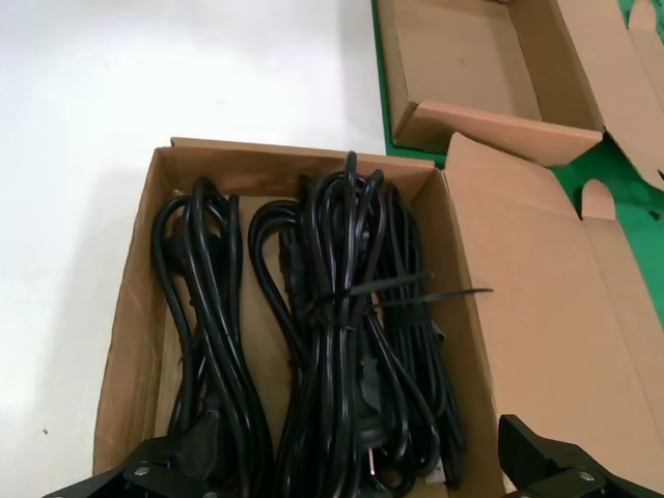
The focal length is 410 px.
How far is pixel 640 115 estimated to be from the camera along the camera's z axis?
0.425 m

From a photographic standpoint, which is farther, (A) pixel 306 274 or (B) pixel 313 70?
(B) pixel 313 70

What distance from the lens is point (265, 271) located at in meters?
0.269

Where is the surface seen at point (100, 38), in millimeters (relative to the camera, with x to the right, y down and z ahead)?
(-191, -174, 328)

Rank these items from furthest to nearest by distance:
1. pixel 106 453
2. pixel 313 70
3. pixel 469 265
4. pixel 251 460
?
pixel 313 70, pixel 469 265, pixel 251 460, pixel 106 453

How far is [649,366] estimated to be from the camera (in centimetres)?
32.5

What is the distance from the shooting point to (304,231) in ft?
0.764

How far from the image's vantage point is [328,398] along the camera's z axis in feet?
0.646

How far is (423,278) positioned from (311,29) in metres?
0.271

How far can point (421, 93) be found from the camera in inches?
15.38

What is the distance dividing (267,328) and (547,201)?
0.851ft

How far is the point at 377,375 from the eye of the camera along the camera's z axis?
0.237 meters

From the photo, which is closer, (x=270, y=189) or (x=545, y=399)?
(x=545, y=399)

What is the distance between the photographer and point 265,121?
0.334m

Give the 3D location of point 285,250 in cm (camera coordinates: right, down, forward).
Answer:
(-3.3, -0.1, 27.4)

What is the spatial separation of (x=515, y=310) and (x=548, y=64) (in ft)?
0.987

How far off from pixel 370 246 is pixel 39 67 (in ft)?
0.947
